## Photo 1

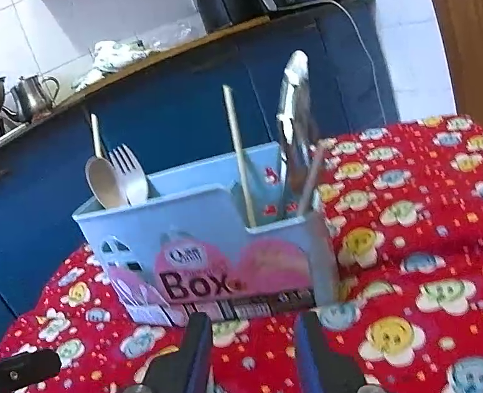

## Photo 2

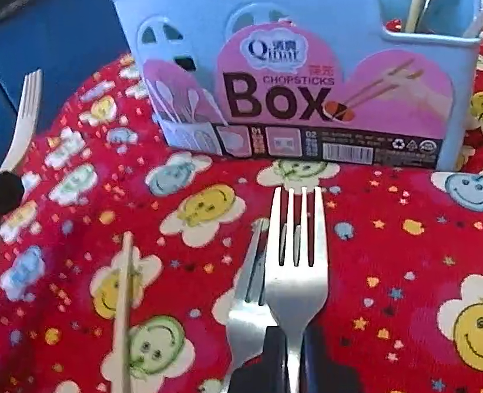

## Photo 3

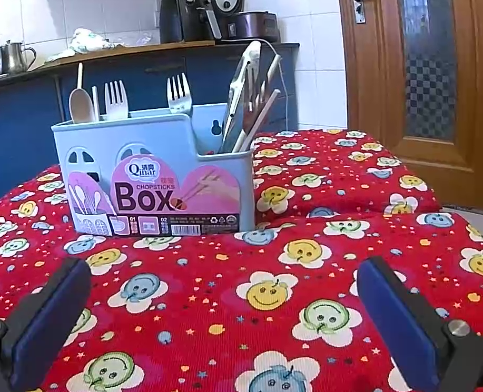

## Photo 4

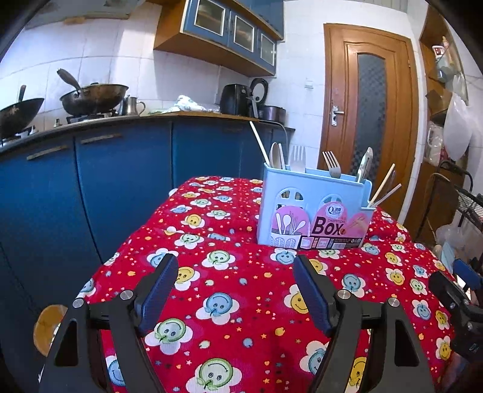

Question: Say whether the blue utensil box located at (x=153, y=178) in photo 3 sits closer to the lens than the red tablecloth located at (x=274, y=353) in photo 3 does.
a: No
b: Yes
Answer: a: No

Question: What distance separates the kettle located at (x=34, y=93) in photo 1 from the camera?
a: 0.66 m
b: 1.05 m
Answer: b: 1.05 m

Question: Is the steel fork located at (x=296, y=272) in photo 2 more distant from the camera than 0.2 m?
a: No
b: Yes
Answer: a: No

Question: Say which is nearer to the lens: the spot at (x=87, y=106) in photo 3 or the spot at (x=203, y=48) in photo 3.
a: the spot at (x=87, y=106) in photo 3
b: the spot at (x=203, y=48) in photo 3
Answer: a: the spot at (x=87, y=106) in photo 3

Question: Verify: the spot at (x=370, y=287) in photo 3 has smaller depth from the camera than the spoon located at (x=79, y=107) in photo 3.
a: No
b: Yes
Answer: b: Yes

